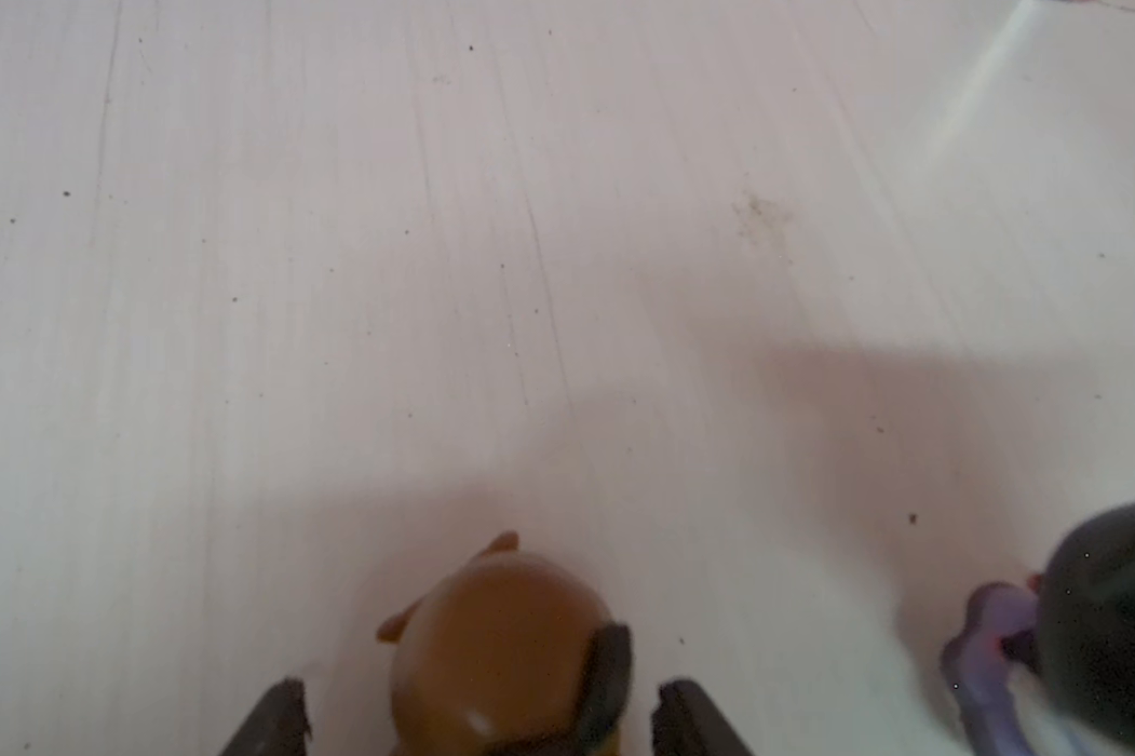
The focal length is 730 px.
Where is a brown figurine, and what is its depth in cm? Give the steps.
Location: (496, 646)
Opposite edges: (391, 707), (628, 687)
Apparent size = √((628 − 391)² + (707 − 687)²) = 238 px
Actual size ≈ 2.6 cm
Distance = focal length × actual size / apparent size = 730 × 2.6 / 238 = 8.0 cm
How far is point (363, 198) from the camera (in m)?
0.154
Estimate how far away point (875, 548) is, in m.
0.123
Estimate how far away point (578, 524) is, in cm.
12.3
